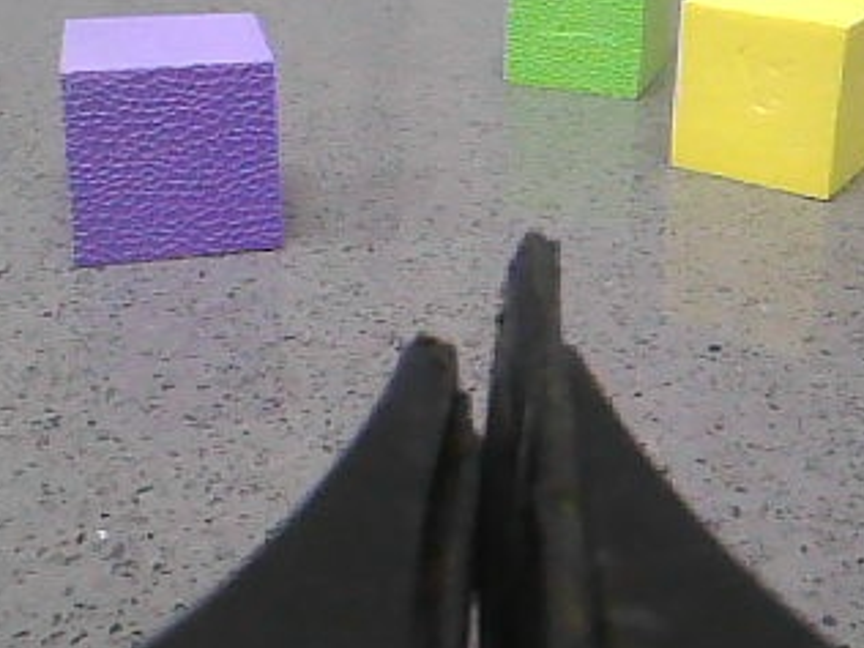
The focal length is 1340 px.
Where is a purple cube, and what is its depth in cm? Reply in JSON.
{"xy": [170, 97], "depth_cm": 38.6}
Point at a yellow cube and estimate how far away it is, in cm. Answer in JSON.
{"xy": [786, 58], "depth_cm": 45.3}
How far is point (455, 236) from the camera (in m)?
0.423
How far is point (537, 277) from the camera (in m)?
0.121
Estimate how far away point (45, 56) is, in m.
0.604
